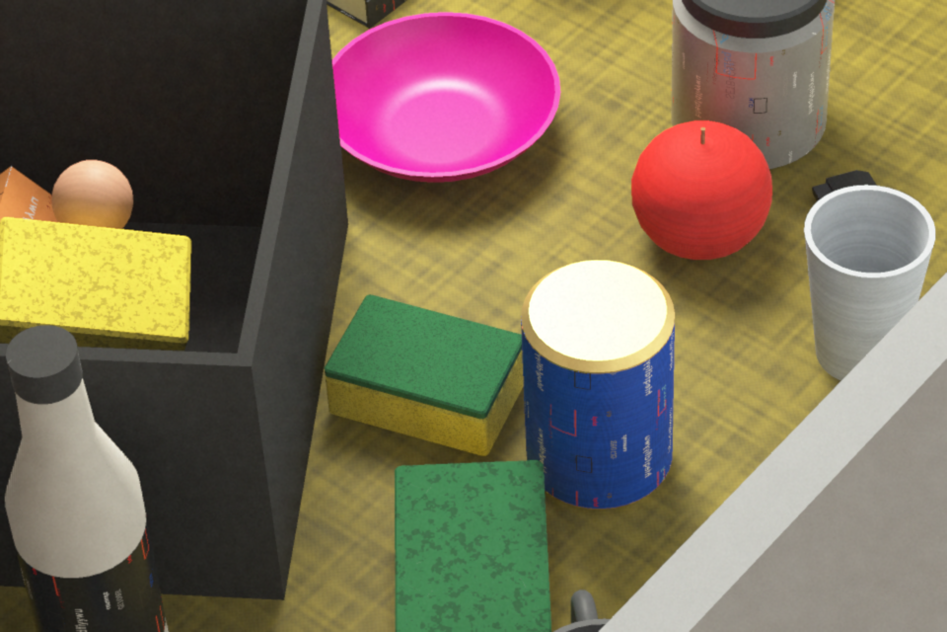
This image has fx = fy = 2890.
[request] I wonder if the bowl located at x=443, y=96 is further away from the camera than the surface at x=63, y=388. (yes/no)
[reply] yes
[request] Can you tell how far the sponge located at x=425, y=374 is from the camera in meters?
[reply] about 1.47 m
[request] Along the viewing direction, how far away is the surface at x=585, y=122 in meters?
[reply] about 1.64 m
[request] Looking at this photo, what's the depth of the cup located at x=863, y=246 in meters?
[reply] about 1.49 m
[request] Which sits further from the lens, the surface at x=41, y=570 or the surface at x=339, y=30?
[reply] the surface at x=339, y=30
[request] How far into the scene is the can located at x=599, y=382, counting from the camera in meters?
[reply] about 1.37 m
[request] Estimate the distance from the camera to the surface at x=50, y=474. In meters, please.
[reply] about 1.25 m
